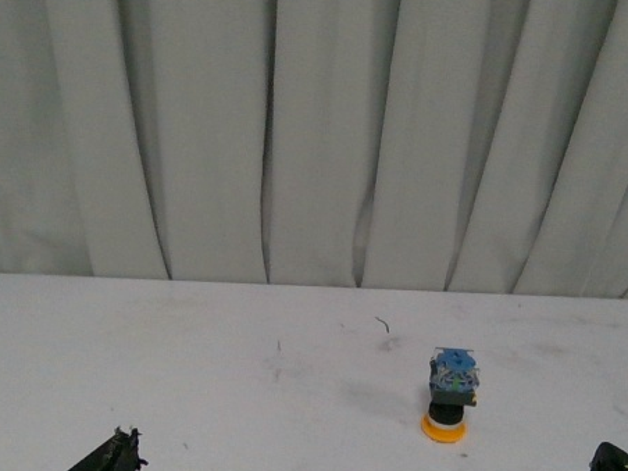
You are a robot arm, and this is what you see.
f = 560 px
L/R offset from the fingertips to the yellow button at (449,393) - 10.7 cm to the right.
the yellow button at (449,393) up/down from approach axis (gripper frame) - 20.6 cm down.
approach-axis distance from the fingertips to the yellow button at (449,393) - 28.2 cm.
